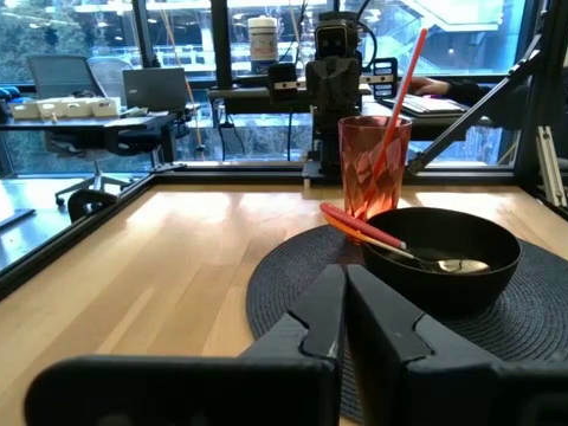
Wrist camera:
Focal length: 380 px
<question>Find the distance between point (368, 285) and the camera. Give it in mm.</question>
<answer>88 millimeters</answer>
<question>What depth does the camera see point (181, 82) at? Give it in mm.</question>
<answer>2286 millimeters</answer>
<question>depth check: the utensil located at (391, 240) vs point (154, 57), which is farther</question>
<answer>point (154, 57)</answer>
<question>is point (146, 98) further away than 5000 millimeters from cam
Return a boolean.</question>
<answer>false</answer>
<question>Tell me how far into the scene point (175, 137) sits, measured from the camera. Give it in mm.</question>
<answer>2349 millimeters</answer>
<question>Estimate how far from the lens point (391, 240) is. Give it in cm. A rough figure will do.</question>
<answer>40 centimeters</answer>
